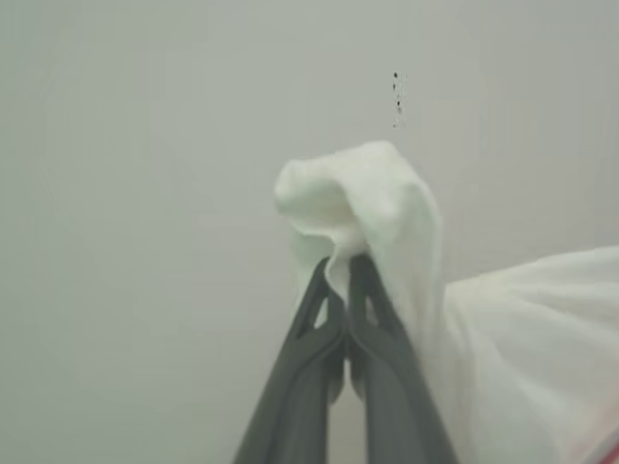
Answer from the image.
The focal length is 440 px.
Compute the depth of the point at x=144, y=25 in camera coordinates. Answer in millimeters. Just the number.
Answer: 402
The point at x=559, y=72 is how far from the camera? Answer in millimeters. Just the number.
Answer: 414
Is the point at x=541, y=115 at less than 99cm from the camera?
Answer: yes
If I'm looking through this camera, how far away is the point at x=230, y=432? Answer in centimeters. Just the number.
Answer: 42.8
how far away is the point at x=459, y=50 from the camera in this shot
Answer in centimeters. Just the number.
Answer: 41.3
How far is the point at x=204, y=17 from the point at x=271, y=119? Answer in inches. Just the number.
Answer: 4.2
